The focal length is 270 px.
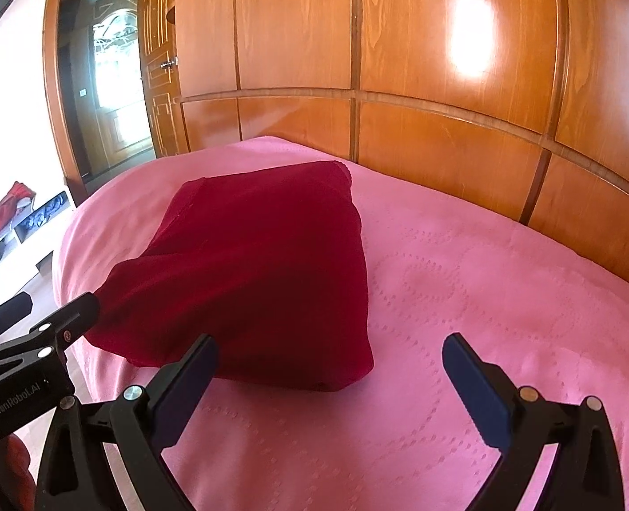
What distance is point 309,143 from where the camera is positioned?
2.205 feet

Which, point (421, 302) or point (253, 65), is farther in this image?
point (253, 65)

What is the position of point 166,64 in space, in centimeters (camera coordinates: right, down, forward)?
(-125.9, -158.9, 161.7)

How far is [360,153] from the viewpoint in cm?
59.9

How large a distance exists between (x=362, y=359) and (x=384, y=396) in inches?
1.50

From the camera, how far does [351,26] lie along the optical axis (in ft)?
1.41

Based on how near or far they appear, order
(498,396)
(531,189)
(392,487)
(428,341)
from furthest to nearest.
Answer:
(531,189) → (428,341) → (392,487) → (498,396)

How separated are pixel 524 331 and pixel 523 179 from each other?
34.5 cm

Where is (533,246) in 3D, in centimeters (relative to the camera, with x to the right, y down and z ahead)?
(33.0, -1.4, 31.6)

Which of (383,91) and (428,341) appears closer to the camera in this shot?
(428,341)

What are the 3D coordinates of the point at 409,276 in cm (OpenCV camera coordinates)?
(10.1, 2.2, 27.9)

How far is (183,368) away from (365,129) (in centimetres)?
59.4

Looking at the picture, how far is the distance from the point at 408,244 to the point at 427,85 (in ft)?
1.12

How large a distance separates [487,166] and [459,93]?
0.15m

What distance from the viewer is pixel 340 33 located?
453mm

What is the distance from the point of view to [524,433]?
1.68 inches

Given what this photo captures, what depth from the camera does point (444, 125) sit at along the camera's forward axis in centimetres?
44.6

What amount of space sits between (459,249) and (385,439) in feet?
0.82

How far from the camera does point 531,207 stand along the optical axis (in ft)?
1.33

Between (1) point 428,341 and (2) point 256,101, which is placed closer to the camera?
(1) point 428,341

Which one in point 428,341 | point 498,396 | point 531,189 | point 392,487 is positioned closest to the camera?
point 498,396

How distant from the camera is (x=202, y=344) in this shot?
10.0 centimetres

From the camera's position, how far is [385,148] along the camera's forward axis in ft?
1.81
